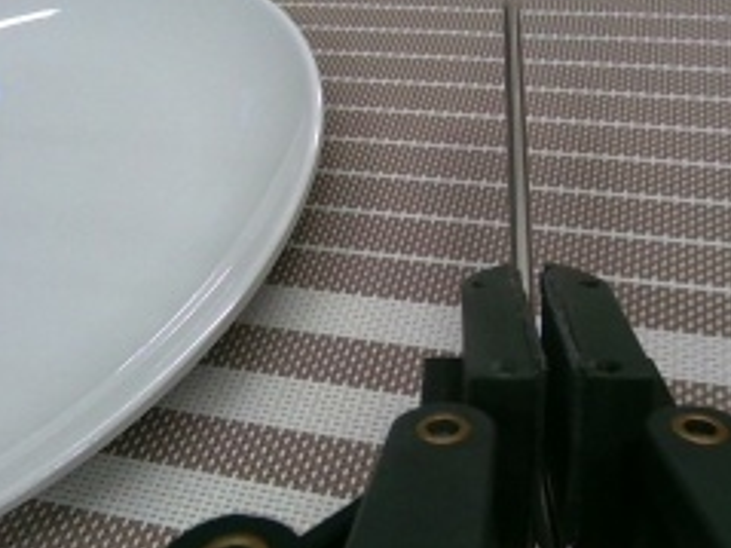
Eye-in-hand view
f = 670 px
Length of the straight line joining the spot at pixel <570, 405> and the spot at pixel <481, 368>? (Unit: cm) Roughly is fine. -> 1 centimeter
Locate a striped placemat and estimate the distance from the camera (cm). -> <683, 145>, 16 centimeters
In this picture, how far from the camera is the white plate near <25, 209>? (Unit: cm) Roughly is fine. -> 19 centimeters
